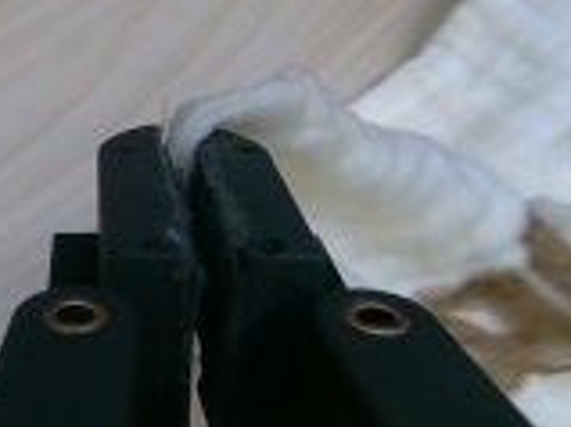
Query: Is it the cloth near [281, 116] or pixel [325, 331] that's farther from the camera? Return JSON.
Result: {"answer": "cloth near [281, 116]"}
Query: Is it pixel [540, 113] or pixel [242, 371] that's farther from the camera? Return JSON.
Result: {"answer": "pixel [540, 113]"}
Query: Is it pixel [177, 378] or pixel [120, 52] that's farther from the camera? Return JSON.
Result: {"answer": "pixel [120, 52]"}
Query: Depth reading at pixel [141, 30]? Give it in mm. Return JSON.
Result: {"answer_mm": 240}
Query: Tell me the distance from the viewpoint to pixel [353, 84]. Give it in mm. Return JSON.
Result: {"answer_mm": 249}
